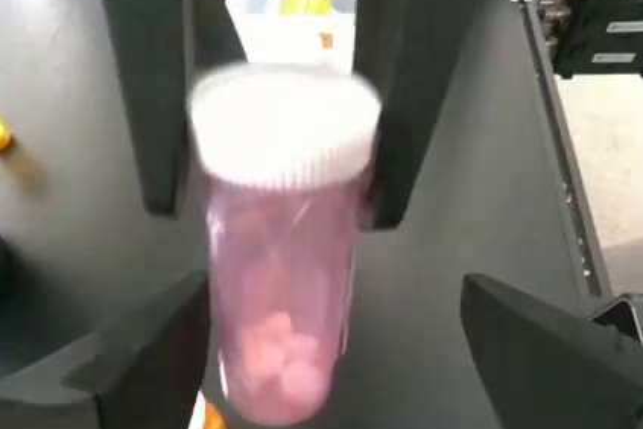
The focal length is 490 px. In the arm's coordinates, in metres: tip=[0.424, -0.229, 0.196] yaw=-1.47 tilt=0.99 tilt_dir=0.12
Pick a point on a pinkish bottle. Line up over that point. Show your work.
Pinkish bottle: pixel (285, 117)
Spot straight below the gripper: (340, 292)
Error right in the picture ≈ -0.010 m
Error up in the picture ≈ 0.004 m
Picture right, in the arm's axes = (cos(yaw), sin(yaw)) = (cos(-1.47), sin(-1.47)) = (0.101, -0.995)
Picture up, in the arm's axes = (-sin(yaw), cos(yaw)) = (0.995, 0.101)
Move = error right · picture right + error up · picture up = -0.010 · (0.101, -0.995) + 0.004 · (0.995, 0.101) = (0.003, 0.010) m
Target = tip + move = (0.424, -0.229) + (0.003, 0.010) = (0.427, -0.219) m
Length of the move = √(0.003² + 0.010²) = 0.010 m
Lined up before the move (within 0.02 m)? 0.010 < 0.02, so yes
